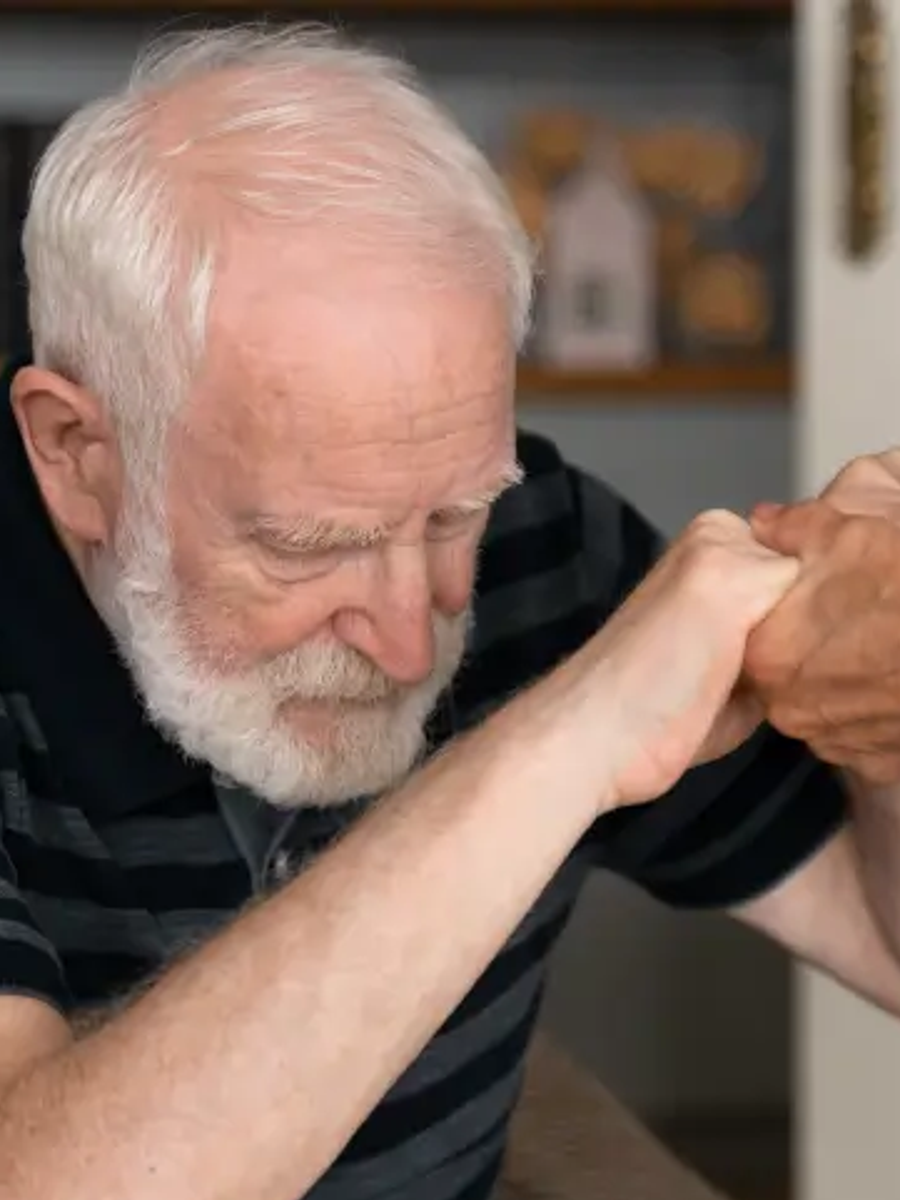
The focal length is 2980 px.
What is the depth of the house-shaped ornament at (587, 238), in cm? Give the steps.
Edges: (596, 135), (594, 372)
True size: about 28.2 cm
Size in the image = sqrt((596 - 594)^2 + (372 - 135)^2) = 237 px
Distance = focal length * true size / size in the image = 2980 * 28.2 / 237 = 354.6 cm
